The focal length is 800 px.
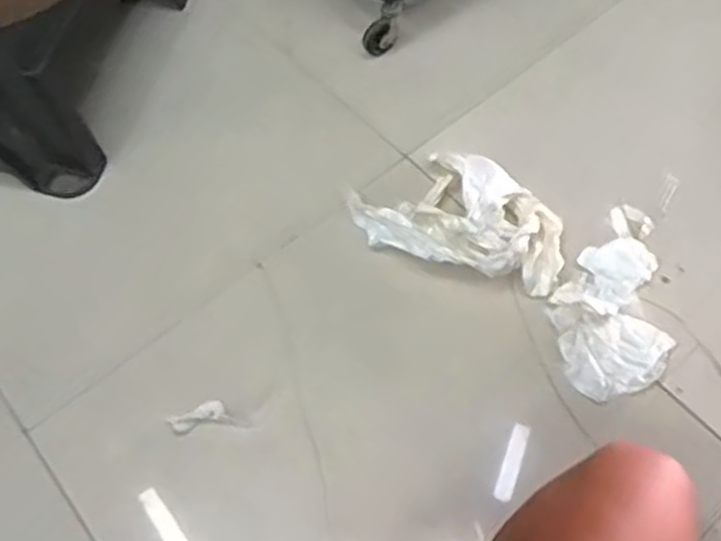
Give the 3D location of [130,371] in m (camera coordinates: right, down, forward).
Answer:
(-0.291, 0.127, 1.047)

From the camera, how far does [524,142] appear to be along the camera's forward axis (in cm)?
116.2

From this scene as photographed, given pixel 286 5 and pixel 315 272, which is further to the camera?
pixel 286 5

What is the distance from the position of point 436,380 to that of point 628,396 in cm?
23.3

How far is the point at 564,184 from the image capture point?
111.2cm

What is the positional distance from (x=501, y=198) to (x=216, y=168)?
16.18 inches

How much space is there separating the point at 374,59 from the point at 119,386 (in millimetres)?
637

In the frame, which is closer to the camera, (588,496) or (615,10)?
(588,496)

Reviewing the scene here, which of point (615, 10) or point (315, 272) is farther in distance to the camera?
point (615, 10)

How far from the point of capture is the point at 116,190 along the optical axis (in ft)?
3.840

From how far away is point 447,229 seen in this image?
1.043 metres

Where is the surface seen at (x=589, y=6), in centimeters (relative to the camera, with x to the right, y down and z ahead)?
(36.8, -42.3, 124.0)

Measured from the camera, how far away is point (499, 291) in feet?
3.376

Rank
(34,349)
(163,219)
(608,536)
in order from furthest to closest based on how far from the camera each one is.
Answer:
(163,219) > (34,349) > (608,536)

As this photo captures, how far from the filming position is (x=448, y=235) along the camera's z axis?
1.044 m

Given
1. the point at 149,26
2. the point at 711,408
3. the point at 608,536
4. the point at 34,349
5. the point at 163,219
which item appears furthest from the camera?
the point at 149,26

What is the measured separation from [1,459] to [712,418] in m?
0.838

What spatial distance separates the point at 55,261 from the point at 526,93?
2.374 ft

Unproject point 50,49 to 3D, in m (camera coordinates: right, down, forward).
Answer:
(-0.405, -0.290, 1.058)

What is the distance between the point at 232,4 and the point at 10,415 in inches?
29.36

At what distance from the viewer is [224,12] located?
4.415ft

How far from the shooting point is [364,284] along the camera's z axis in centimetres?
107.4

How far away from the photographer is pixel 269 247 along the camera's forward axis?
1.108 meters
